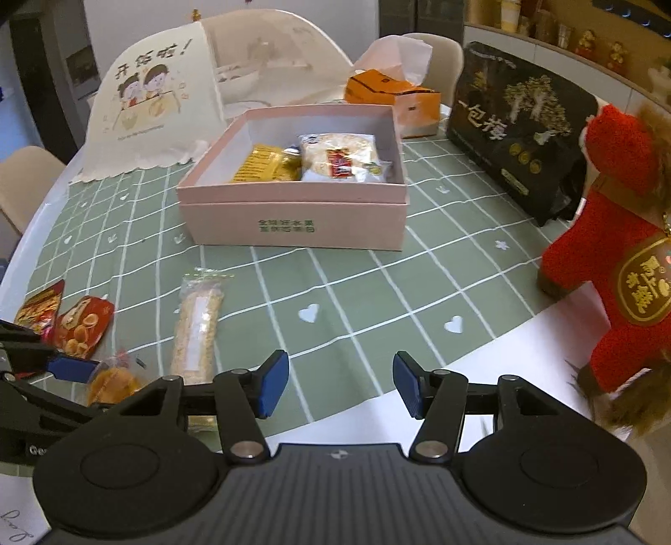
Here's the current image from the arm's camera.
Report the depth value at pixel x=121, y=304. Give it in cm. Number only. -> 24.3
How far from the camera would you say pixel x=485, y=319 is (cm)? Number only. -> 22.1
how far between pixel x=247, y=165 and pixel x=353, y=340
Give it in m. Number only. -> 0.243
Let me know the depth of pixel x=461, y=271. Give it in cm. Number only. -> 25.1
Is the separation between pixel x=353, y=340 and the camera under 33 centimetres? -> Yep
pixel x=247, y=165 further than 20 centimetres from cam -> Yep
